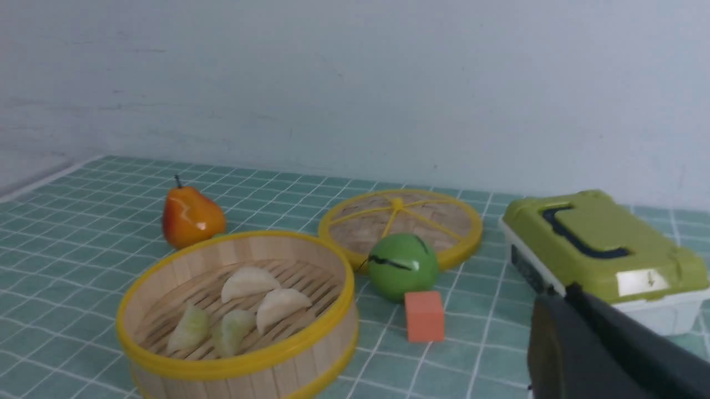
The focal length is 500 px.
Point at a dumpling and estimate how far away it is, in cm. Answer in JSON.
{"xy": [282, 302], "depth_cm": 50.9}
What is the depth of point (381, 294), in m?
0.568
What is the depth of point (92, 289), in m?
0.642
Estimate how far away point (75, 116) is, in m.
1.039
